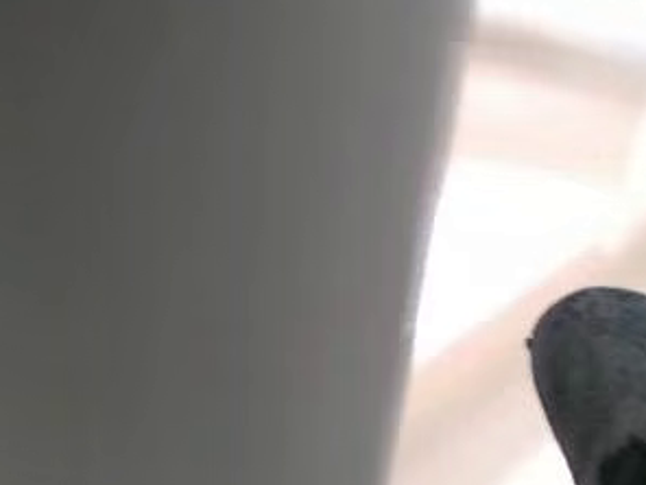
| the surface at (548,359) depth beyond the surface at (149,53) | 54 mm. |
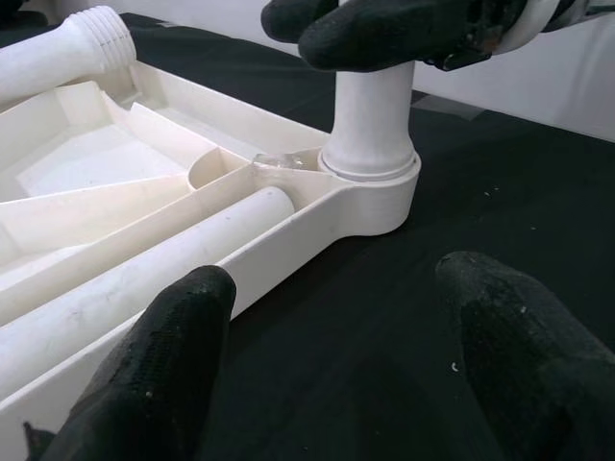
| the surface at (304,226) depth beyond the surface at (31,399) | 83 mm. |
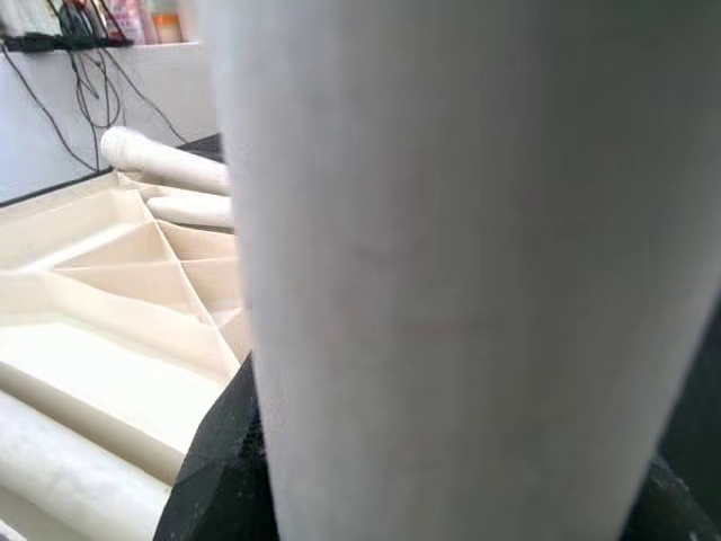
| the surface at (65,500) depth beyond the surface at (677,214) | 111 mm. |
